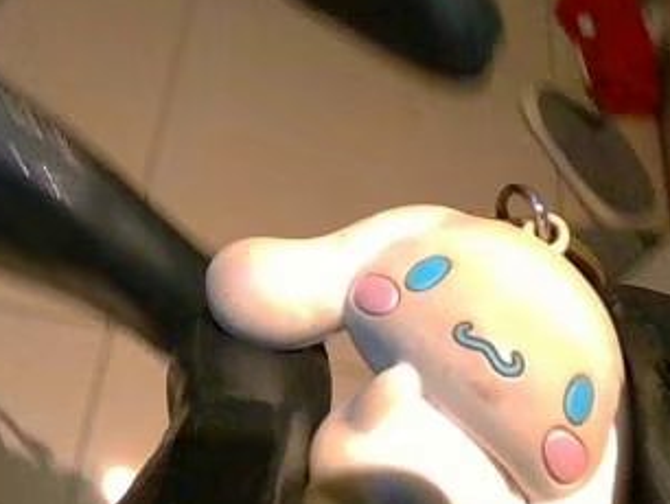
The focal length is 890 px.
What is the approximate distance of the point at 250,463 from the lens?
0.241 ft

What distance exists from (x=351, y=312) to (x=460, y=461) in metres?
0.019

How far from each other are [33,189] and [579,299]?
0.065 metres

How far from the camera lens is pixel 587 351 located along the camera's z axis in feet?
0.254

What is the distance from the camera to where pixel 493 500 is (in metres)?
0.078

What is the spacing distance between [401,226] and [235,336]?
2.1cm

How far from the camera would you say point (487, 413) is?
3.07 inches

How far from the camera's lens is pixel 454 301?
0.081 m

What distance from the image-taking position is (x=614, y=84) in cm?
117.1

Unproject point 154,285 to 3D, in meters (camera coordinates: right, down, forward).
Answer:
(-0.022, 0.004, 0.108)

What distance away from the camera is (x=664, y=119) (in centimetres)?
115.0

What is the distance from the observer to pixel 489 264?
82mm

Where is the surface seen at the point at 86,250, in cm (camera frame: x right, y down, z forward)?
(-3.0, 0.0, 11.1)

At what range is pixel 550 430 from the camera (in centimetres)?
7.6

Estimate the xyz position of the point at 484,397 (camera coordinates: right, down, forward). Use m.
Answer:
(0.013, 0.013, 0.078)
